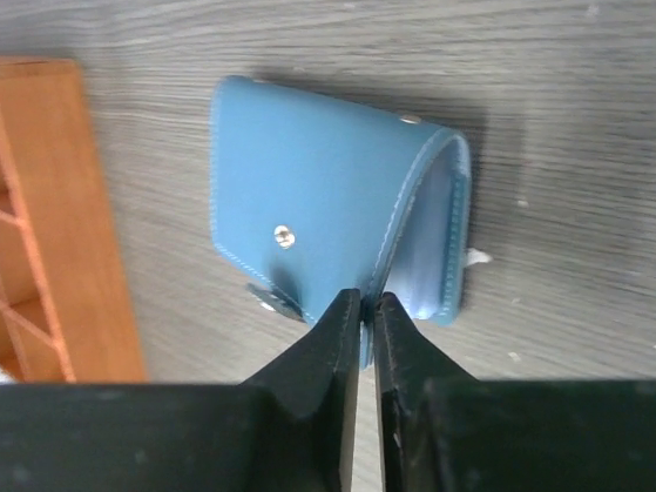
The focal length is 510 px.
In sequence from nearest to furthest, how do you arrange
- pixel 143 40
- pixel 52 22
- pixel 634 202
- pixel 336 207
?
pixel 634 202 < pixel 336 207 < pixel 143 40 < pixel 52 22

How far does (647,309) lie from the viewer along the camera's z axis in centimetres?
13.7

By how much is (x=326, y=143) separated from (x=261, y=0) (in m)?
0.076

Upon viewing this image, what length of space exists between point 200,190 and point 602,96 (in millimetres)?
193

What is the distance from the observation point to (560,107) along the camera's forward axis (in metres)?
0.135

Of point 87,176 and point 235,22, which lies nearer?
point 235,22

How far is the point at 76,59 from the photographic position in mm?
302

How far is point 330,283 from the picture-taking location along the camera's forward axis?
0.163m

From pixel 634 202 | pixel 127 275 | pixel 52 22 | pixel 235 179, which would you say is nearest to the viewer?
pixel 634 202

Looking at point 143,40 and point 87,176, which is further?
point 87,176

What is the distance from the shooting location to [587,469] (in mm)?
29

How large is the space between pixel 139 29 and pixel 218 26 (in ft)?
0.202

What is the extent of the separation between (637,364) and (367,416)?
126 millimetres

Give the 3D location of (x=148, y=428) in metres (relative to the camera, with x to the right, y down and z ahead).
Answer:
(-0.011, 0.012, 0.034)

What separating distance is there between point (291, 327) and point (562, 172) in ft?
0.498

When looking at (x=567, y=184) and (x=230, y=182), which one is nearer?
(x=567, y=184)

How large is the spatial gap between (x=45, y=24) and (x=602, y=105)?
316mm

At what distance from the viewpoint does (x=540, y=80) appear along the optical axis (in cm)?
13.6

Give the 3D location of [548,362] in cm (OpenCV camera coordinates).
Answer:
(7.4, 3.9, 16.4)

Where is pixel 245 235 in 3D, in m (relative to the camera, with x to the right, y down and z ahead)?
(-0.031, -0.004, 0.200)

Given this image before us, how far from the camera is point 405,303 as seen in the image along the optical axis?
0.169 m

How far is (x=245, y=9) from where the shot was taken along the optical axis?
0.202 metres

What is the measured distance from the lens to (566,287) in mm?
151
